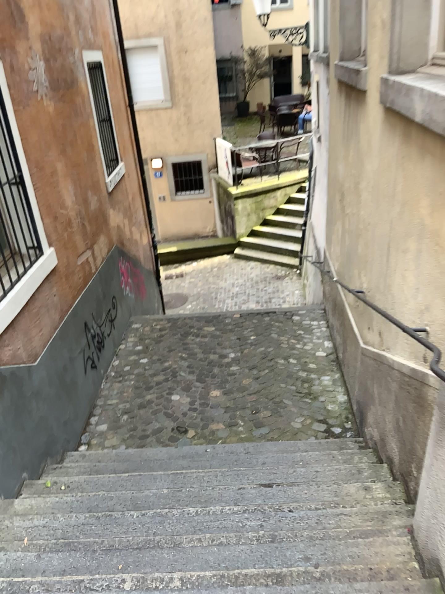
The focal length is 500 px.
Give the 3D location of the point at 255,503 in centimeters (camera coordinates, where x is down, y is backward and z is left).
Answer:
(111, -259, -18)

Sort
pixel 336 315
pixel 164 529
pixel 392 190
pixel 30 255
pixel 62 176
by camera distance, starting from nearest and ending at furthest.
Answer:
pixel 164 529 < pixel 392 190 < pixel 30 255 < pixel 62 176 < pixel 336 315

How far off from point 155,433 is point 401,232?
8.65 feet

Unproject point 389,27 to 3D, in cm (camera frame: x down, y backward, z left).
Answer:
(-141, -265, -90)

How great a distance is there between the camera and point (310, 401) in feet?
14.4

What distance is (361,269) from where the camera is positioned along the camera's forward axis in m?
3.69

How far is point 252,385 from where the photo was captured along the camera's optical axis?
15.4ft

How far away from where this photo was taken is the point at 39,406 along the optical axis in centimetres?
341

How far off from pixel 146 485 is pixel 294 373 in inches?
83.9

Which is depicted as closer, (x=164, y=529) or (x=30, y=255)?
(x=164, y=529)

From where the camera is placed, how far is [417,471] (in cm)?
233

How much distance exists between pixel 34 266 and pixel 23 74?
1.45m

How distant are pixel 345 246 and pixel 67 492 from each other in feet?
9.75

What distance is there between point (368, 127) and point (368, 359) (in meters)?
1.54

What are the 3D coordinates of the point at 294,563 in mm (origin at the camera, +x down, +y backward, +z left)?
(1090, -1977, -291)

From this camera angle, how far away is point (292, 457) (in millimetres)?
3414

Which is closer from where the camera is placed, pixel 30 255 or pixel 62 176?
pixel 30 255

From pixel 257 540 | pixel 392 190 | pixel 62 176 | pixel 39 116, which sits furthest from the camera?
pixel 62 176

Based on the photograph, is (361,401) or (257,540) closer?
(257,540)

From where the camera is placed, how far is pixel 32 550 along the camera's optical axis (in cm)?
222

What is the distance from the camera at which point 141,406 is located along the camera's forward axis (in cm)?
456

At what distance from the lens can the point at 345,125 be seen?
4234 mm

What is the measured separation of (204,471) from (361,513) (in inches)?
46.1
